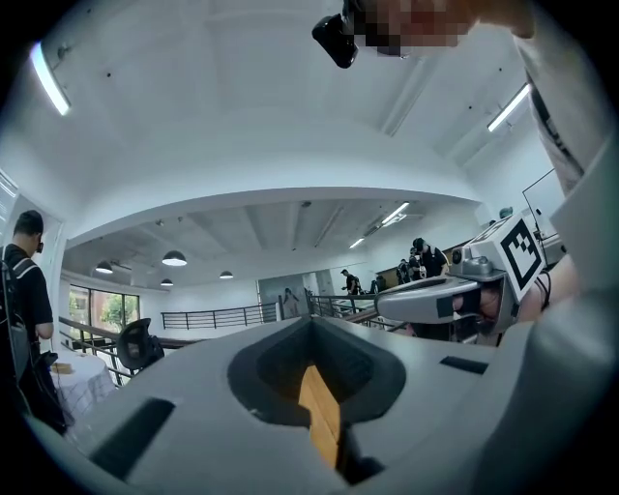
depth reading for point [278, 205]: 414cm.
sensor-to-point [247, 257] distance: 662cm.
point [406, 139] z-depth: 216cm.
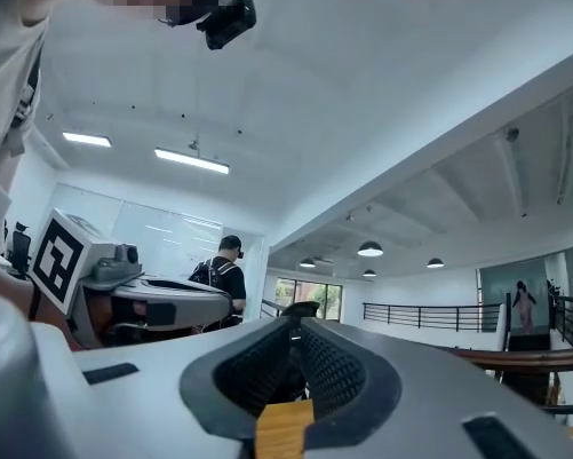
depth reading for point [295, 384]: 79cm.
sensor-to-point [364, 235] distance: 583cm.
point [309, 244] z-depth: 712cm.
